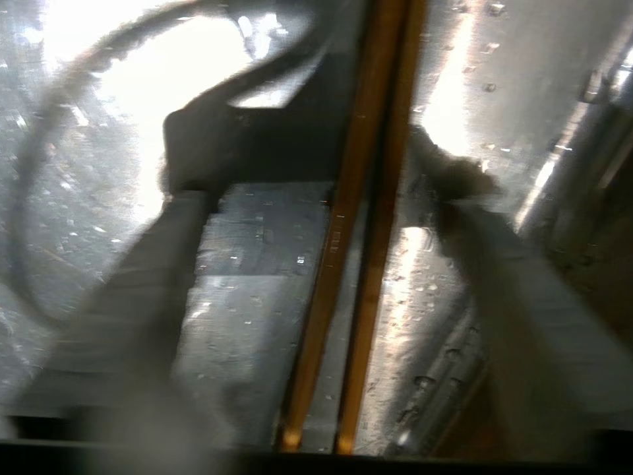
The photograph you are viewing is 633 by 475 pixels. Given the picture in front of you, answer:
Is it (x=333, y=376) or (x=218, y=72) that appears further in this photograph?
(x=333, y=376)

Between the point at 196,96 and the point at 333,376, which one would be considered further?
the point at 333,376

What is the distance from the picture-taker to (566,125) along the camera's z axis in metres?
0.120

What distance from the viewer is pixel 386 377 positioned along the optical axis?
163 mm

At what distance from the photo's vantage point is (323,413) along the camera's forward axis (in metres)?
0.171

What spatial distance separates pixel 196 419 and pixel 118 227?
90mm

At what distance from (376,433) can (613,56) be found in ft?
0.500

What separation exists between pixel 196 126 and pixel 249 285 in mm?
54

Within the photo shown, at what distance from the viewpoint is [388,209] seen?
4.96 inches

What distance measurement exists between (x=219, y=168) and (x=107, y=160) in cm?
3.1

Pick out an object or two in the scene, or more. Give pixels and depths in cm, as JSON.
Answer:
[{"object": "chopsticks", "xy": [341, 218], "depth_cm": 12.7}]

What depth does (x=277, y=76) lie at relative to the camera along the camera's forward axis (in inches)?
4.28

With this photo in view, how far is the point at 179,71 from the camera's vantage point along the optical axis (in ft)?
0.346

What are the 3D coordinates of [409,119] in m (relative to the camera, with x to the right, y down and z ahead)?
(0.025, -0.032, 0.116)

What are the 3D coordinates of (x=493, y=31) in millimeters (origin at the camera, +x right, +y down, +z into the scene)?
(44, -51, 107)

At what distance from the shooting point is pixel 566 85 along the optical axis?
11.5 cm

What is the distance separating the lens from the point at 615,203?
0.129 metres
